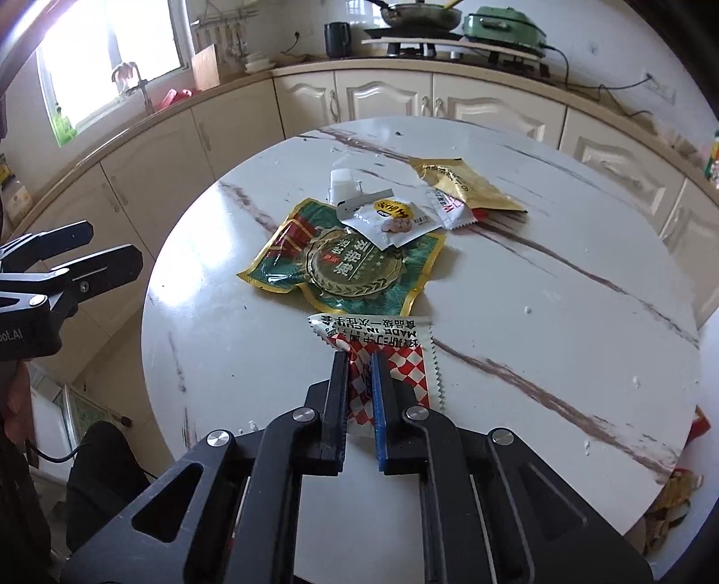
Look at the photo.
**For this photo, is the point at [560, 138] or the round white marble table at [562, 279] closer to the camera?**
The round white marble table at [562, 279], by the look of it.

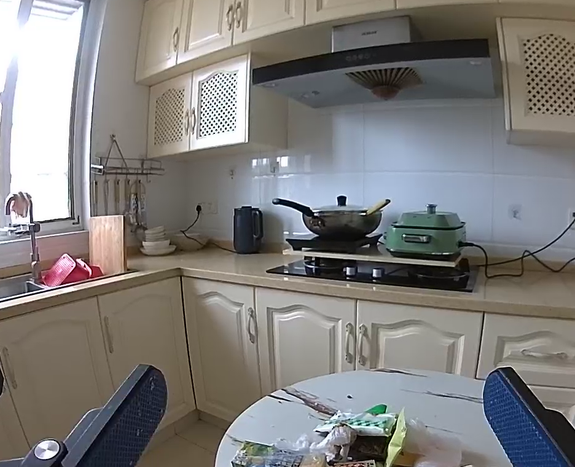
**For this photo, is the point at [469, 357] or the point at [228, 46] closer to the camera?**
The point at [469, 357], by the look of it.

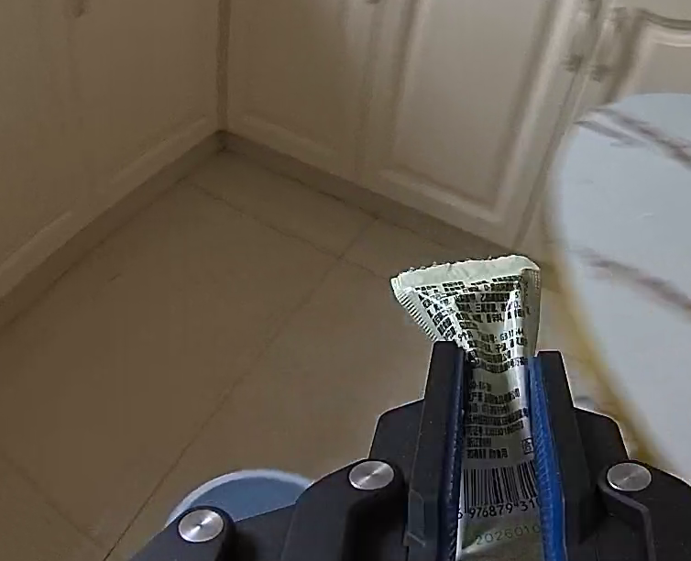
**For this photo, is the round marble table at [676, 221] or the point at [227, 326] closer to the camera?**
The round marble table at [676, 221], by the look of it.

